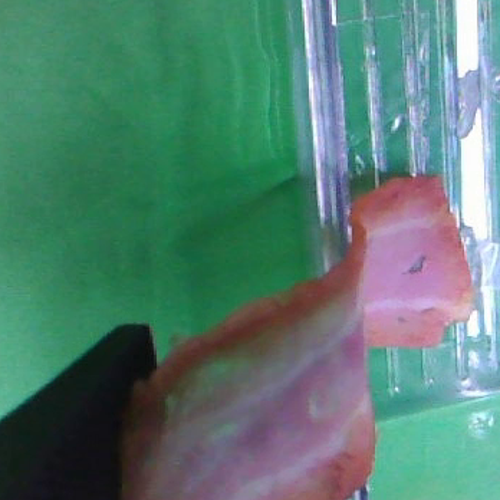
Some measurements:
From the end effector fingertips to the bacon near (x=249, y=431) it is 20 mm.
